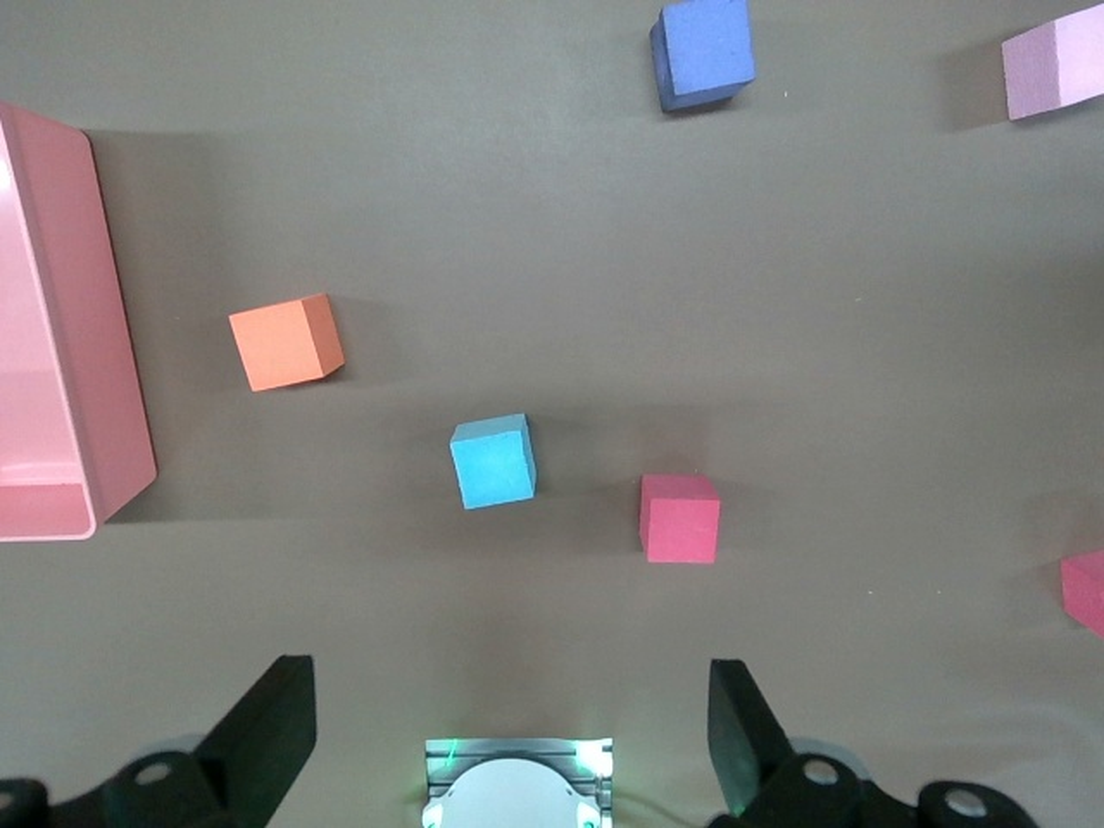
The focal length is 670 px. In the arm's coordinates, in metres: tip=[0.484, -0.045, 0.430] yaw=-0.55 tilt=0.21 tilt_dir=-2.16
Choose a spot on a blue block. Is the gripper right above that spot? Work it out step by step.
Blue block: pixel (492, 452)
Where the gripper would land: (548, 346)
Error right in the picture ≈ -0.046 m
Error up in the picture ≈ -0.075 m
Picture right, in the arm's axes = (cos(yaw), sin(yaw)) = (cos(-0.55), sin(-0.55)) = (0.853, -0.523)
Picture up, in the arm's axes = (-sin(yaw), cos(yaw)) = (0.523, 0.853)
Move = error right × picture right + error up × picture up = -0.046 × (0.853, -0.523) + (-0.075) × (0.523, 0.853) = (-0.078, -0.040) m
New position = tip + move = (0.484, -0.045) + (-0.078, -0.040) = (0.406, -0.085) m
Length of the move = √((-0.078)² + (-0.040)²) = 0.088 m
Lined up (within 0.02 m)? 0.088 ≥ 0.02, so no
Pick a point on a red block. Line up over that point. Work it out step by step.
Red block: pixel (680, 504)
Where the gripper would land: (548, 346)
Error right in the picture ≈ 0.109 m
Error up in the picture ≈ -0.123 m
Picture right, in the arm's axes = (cos(yaw), sin(yaw)) = (cos(-0.55), sin(-0.55)) = (0.853, -0.523)
Picture up, in the arm's axes = (-sin(yaw), cos(yaw)) = (0.523, 0.853)
Move = error right × picture right + error up × picture up = 0.109 × (0.853, -0.523) + (-0.123) × (0.523, 0.853) = (0.029, -0.162) m
New position = tip + move = (0.484, -0.045) + (0.029, -0.162) = (0.513, -0.207) m
Length of the move = √(0.029² + (-0.162)²) = 0.165 m
Lined up already (within 0.02 m)? 0.165 ≥ 0.02, so no
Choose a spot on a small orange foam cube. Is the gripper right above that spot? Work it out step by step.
Small orange foam cube: pixel (288, 344)
Where the gripper would land: (548, 346)
Error right in the picture ≈ -0.200 m
Error up in the picture ≈ 0.017 m
Picture right, in the arm's axes = (cos(yaw), sin(yaw)) = (cos(-0.55), sin(-0.55)) = (0.853, -0.523)
Picture up, in the arm's axes = (-sin(yaw), cos(yaw)) = (0.523, 0.853)
Move = error right × picture right + error up × picture up = -0.200 × (0.853, -0.523) + 0.017 × (0.523, 0.853) = (-0.162, 0.119) m
New position = tip + move = (0.484, -0.045) + (-0.162, 0.119) = (0.322, 0.074) m
Length of the move = √((-0.162)² + 0.119²) = 0.201 m
Lined up (within 0.02 m)? 0.201 ≥ 0.02, so no
